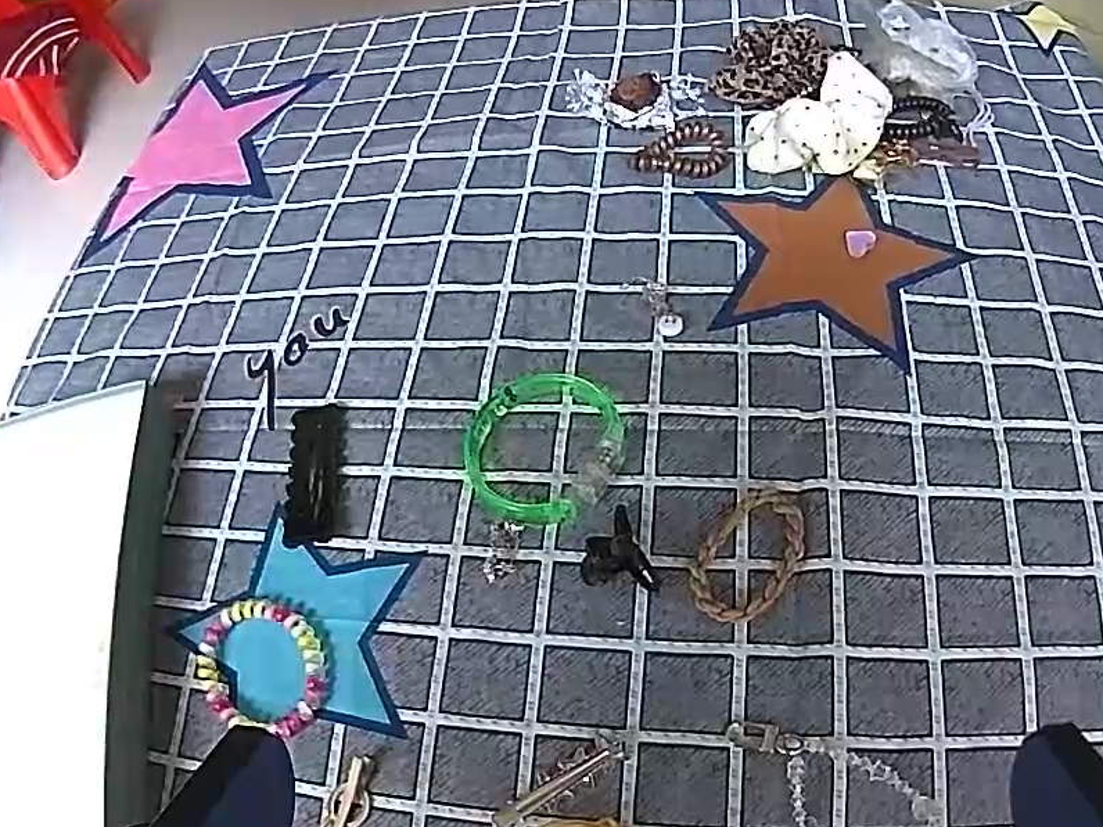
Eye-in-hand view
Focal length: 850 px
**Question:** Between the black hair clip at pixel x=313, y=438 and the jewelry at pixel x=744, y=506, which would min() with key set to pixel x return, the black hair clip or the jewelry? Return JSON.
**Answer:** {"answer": "the black hair clip"}

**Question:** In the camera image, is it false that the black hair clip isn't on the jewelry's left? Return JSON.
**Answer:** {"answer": "yes"}

